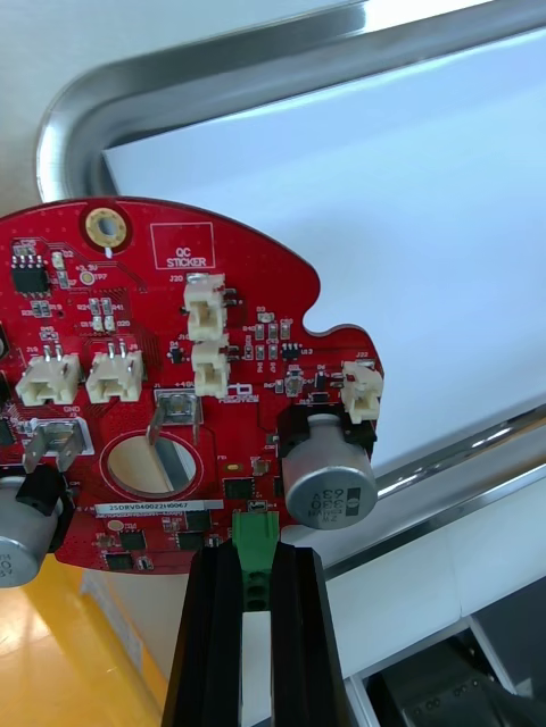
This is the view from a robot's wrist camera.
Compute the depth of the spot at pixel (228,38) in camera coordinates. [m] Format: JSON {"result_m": 0.160}
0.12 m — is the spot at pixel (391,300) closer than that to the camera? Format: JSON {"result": false}
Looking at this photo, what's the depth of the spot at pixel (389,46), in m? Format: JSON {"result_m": 0.188}
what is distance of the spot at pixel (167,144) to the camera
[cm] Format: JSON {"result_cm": 19.1}
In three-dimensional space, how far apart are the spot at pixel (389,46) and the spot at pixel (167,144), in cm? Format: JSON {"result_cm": 10.3}
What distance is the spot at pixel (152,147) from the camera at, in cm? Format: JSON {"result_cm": 19.0}
